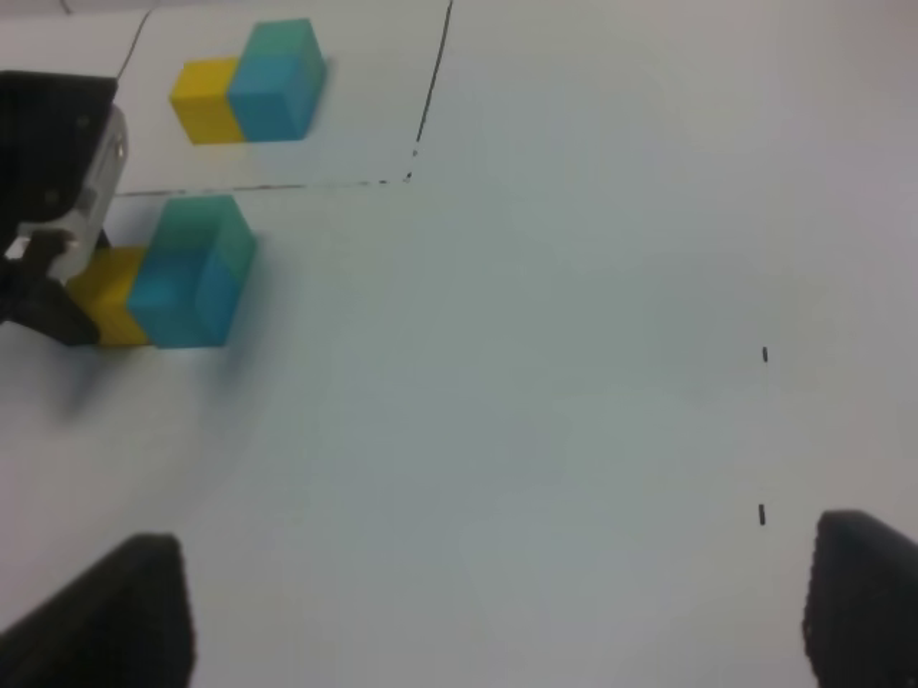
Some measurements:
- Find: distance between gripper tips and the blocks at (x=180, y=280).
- 15.3 inches
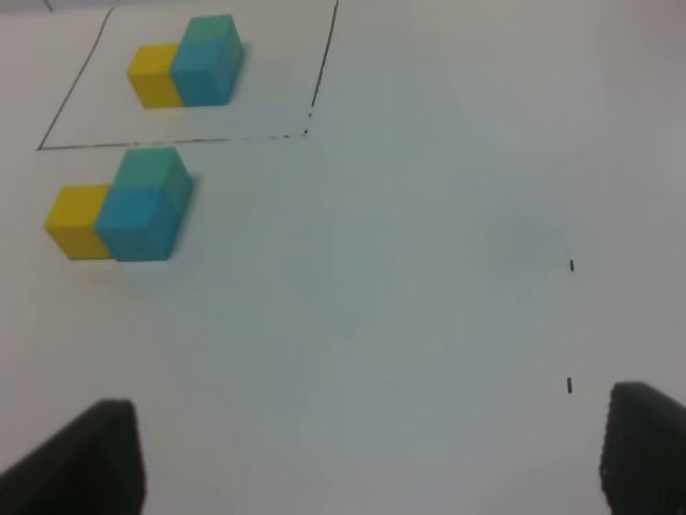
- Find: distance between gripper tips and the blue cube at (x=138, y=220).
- 15.0 inches
